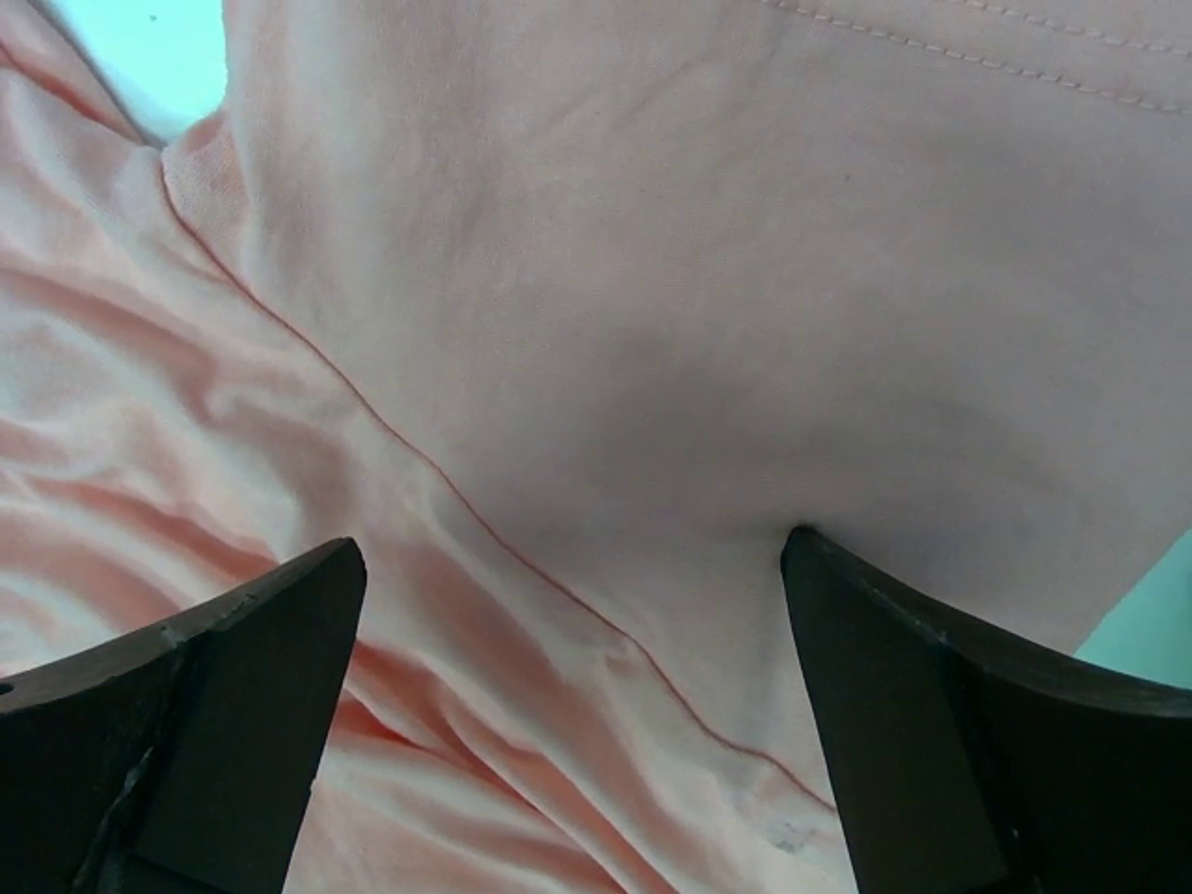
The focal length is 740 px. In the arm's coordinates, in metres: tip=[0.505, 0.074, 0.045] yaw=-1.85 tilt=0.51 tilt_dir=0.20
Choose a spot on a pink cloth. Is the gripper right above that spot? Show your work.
Pink cloth: pixel (615, 373)
Going straight down, the gripper lands at: (586, 524)
Error right in the image ≈ 0.007 m
Error up in the image ≈ 0.035 m
Image right, in the arm's axes = (cos(yaw), sin(yaw)) = (cos(-1.85), sin(-1.85)) = (-0.276, -0.961)
Image up, in the arm's axes = (-sin(yaw), cos(yaw)) = (0.961, -0.276)
Move = error right * image right + error up * image up = 0.007 * (-0.276, -0.961) + 0.035 * (0.961, -0.276) = (0.032, -0.016) m
Goal = tip + move = (0.505, 0.074) + (0.032, -0.016) = (0.537, 0.058) m
Length of the move = sqrt(0.032^2 + (-0.016)^2) = 0.036 m
Lined up (within 0.02 m)? 0.036 >= 0.02, so no
